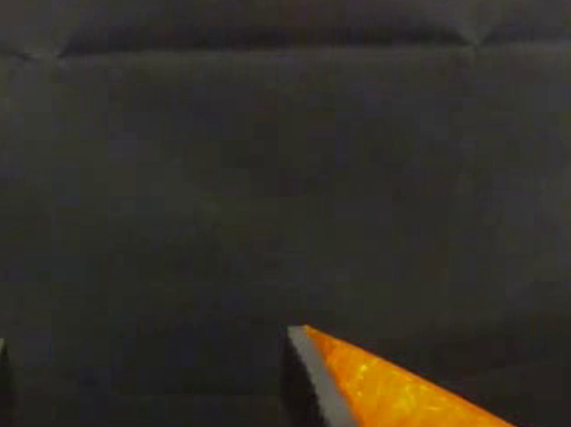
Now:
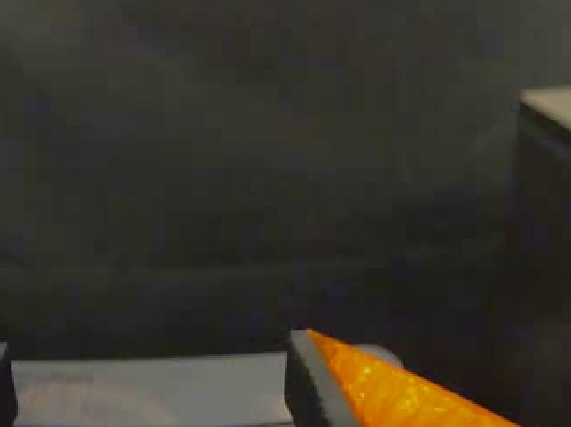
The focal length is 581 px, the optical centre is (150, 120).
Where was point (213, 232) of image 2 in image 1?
[200, 359]
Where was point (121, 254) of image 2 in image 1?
[87, 370]
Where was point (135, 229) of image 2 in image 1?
[106, 347]
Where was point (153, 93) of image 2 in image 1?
[142, 196]
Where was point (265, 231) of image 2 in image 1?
[262, 362]
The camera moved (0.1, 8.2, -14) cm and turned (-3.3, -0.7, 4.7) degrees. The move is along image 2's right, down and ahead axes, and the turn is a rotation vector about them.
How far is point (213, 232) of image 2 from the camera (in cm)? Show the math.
Same point in image 1: (200, 359)
Lens distortion: too large to triangulate
Depth by eye ~ 69.2 cm
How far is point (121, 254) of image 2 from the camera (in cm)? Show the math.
Same point in image 1: (87, 370)
Lens distortion: too large to triangulate
Depth by eye ~ 72.4 cm
